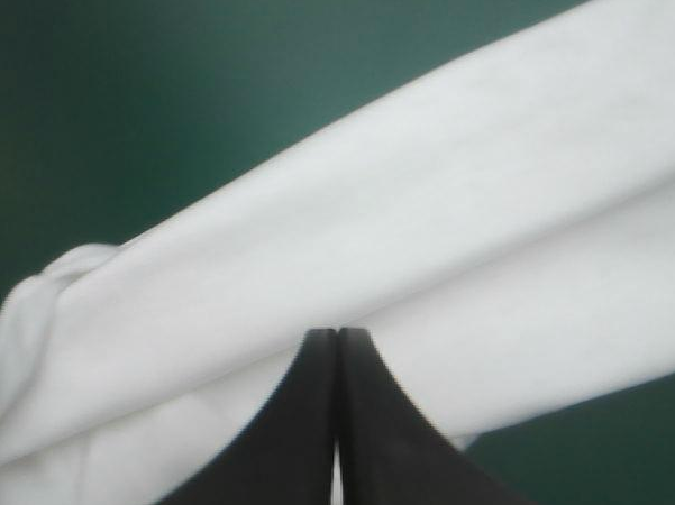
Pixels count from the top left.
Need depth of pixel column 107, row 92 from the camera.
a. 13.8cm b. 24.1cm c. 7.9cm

b

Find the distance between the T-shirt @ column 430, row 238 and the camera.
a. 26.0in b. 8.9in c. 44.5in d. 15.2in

b

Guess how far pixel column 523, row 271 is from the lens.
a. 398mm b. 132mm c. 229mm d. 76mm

c

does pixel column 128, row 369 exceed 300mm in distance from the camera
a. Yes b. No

b

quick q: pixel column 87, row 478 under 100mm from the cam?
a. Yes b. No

b

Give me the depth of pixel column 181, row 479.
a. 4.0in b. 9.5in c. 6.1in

b

